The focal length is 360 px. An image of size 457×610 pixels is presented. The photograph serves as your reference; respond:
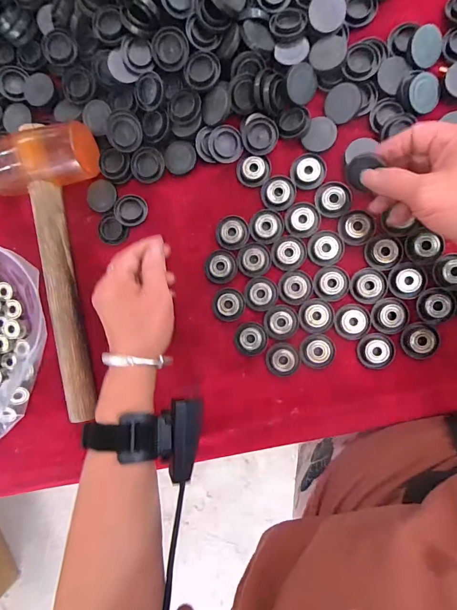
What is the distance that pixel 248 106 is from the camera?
1.105 feet

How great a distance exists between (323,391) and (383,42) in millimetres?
326

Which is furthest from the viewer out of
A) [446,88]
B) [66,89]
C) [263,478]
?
[263,478]

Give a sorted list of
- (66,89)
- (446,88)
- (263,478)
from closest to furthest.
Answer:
(446,88)
(66,89)
(263,478)

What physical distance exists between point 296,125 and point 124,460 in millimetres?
326

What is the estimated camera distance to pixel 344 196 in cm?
33.7

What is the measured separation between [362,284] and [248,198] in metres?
0.138

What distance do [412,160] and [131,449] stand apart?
307 millimetres

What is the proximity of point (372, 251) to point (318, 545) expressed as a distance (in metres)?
0.240

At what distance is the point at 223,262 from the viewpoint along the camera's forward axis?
358 mm

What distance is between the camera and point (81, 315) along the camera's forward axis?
1.222 feet

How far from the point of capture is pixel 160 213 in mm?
370

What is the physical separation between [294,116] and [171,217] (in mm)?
151

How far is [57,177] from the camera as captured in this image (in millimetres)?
357

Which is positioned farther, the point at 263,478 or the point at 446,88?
the point at 263,478

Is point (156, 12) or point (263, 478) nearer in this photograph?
point (156, 12)

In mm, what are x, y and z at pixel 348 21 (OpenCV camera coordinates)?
(111, -261, 333)

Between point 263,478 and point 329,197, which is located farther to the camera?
point 263,478

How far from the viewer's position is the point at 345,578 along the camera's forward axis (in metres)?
0.184

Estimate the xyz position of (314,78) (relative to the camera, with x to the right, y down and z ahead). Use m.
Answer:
(0.080, -0.210, 0.335)

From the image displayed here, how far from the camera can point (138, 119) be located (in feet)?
1.155

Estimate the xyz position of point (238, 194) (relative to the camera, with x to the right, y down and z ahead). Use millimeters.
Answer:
(10, -110, 362)

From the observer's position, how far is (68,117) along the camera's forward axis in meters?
0.368
